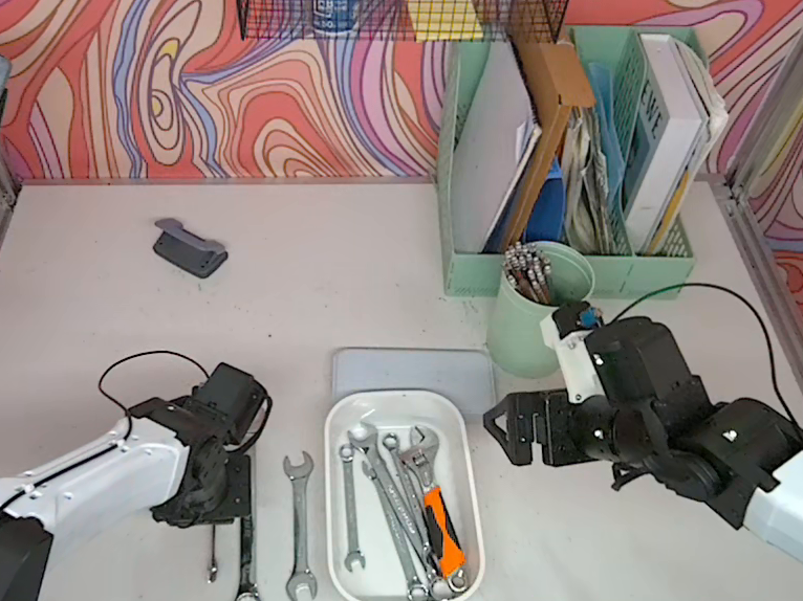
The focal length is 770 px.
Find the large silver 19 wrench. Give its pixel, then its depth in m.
(365, 439), 0.935 m
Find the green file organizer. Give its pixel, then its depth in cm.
(603, 142), 95.3 cm
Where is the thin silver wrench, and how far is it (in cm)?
(346, 450), 93.0 cm
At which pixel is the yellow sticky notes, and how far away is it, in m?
(453, 15), 0.927 m
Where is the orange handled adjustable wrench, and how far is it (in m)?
(452, 573), 0.820 m
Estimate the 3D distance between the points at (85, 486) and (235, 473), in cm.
30.3
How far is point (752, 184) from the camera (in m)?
1.238
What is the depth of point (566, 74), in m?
0.868
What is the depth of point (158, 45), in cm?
107.8
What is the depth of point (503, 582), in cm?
84.8
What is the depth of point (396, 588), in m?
0.837
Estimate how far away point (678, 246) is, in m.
1.066
